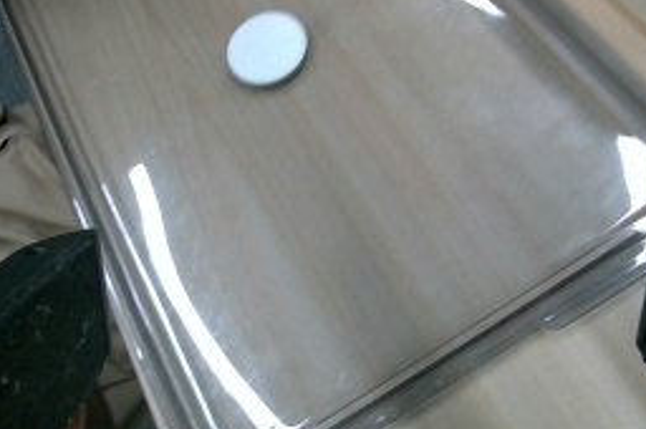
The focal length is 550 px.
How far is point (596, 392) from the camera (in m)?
0.170
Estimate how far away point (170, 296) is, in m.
0.212
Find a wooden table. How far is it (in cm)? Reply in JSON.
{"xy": [571, 415], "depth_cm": 16.9}
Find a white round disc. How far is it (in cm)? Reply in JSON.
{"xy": [266, 49], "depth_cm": 23.1}
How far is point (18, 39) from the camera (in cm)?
27.7
